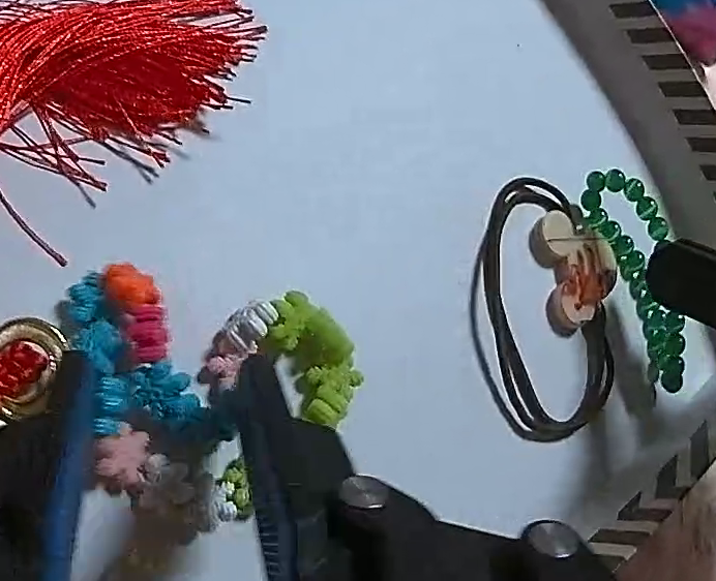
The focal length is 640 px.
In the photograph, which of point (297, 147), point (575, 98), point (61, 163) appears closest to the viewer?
point (61, 163)

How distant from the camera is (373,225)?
0.17m

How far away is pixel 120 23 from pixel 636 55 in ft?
0.67

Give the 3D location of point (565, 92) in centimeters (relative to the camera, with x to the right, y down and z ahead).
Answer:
(8.5, -7.3, 23.4)

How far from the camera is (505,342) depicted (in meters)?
0.18

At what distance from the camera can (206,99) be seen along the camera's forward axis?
0.529 feet

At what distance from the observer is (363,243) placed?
6.76 inches

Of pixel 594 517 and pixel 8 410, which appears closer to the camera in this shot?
pixel 8 410

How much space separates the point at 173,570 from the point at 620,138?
0.728ft

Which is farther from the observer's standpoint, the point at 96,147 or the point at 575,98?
the point at 575,98

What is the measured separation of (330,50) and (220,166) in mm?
57

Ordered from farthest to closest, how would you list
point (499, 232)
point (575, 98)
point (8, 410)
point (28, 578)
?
point (575, 98)
point (499, 232)
point (8, 410)
point (28, 578)

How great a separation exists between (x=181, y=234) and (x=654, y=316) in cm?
15.2

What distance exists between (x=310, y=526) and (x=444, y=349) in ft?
0.35

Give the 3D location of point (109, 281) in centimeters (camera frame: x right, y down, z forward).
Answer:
(-5.3, -0.2, 13.0)

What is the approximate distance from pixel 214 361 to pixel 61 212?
50 mm

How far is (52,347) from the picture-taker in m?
0.12

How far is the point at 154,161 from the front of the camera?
0.494 feet

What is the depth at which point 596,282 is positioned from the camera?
0.20 meters

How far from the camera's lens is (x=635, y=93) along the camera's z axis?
0.800 feet

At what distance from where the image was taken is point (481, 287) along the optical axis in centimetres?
18.6

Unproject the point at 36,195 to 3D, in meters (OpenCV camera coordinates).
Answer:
(-0.075, -0.022, 0.135)

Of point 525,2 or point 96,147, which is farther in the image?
point 525,2
